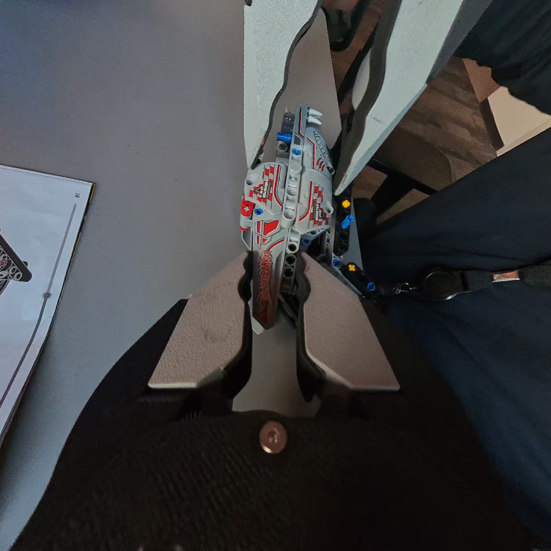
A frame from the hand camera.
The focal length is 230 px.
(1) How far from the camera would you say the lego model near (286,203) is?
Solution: Approximately 12.7 cm
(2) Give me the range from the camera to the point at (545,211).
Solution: Approximately 17.7 cm
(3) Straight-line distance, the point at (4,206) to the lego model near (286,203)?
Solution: Approximately 16.7 cm
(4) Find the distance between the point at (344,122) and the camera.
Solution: Approximately 15.6 cm
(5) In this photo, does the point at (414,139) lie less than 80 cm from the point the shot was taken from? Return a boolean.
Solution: True
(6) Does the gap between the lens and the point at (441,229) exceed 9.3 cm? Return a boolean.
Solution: True
